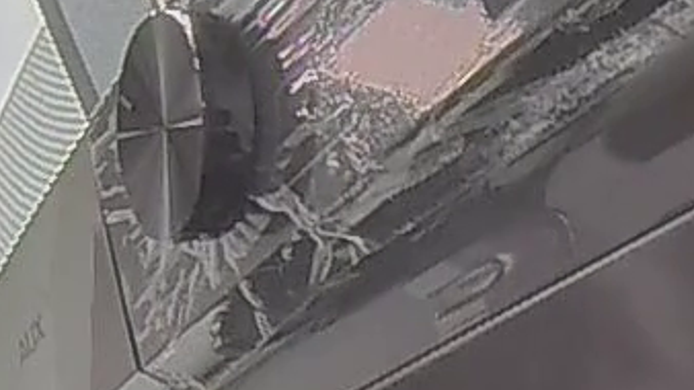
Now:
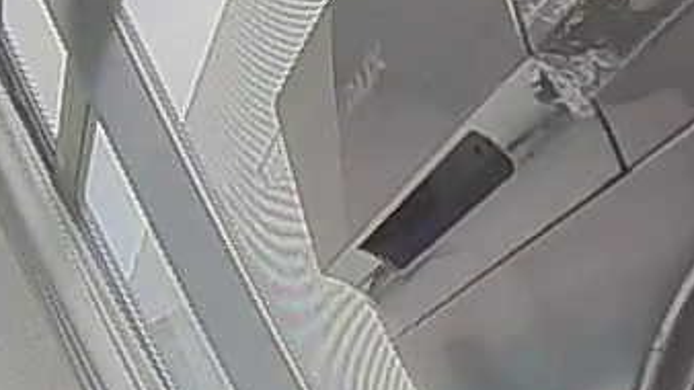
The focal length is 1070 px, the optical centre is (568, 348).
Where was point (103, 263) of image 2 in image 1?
out of view
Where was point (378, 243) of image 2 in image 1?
out of view
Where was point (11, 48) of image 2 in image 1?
out of view
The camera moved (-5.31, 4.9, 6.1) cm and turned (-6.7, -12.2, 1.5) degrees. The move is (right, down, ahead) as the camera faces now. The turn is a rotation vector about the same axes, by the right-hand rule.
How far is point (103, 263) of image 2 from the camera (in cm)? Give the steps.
Same point in image 1: out of view, so can't triangulate
Estimated depth ~ 384.8 cm
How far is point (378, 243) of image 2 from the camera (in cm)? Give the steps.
Same point in image 1: out of view, so can't triangulate
Estimated depth ~ 41.4 cm
